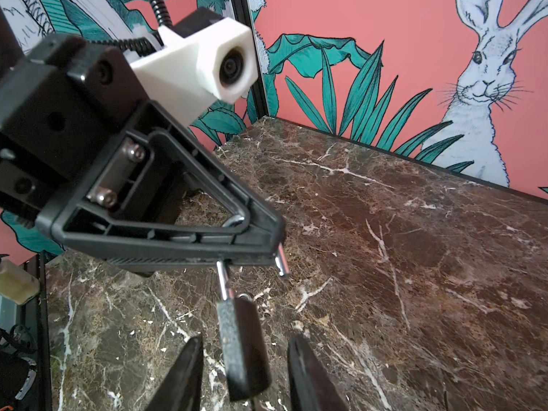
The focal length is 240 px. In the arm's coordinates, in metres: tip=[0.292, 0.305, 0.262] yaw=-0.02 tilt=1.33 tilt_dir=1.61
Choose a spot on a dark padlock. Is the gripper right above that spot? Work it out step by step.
Dark padlock: pixel (244, 356)
Where the gripper would land: (240, 348)
Offset right in the image ≈ 0.005 m
Offset up in the image ≈ -0.009 m
Image right, in the arm's axes = (cos(yaw), sin(yaw)) = (cos(-0.02), sin(-0.02)) = (1.000, -0.020)
Image up, in the arm's axes = (-sin(yaw), cos(yaw)) = (0.020, 1.000)
Move = offset right * image right + offset up * image up = 0.005 * (1.000, -0.020) + (-0.009) * (0.020, 1.000) = (0.005, -0.009) m
Goal = tip + move = (0.292, 0.305) + (0.005, -0.009) = (0.297, 0.296) m
Length of the move = sqrt(0.005^2 + (-0.009)^2) = 0.010 m
Lined up (within 0.02 m)? 0.010 < 0.02, so yes
